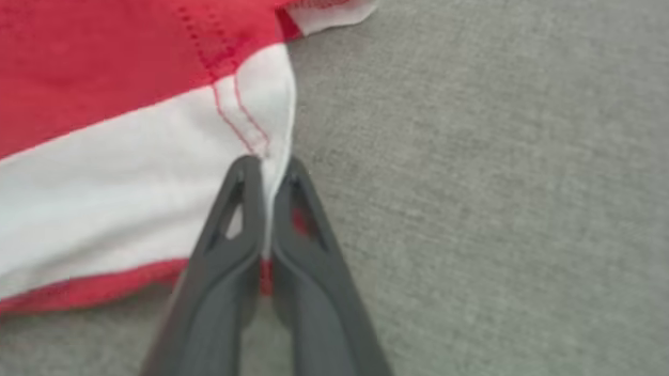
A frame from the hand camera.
### State how much farther from the camera the point at (x=367, y=57) is than the point at (x=488, y=177). A rough figure will do.
2 cm

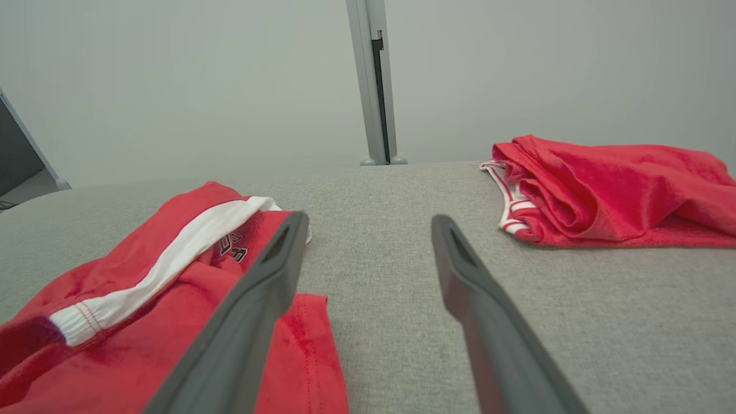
### State how much farther from the camera the point at (x=352, y=34) is than the point at (x=316, y=382).
1: 87 cm
2: 170 cm
3: 44 cm
3: 44 cm

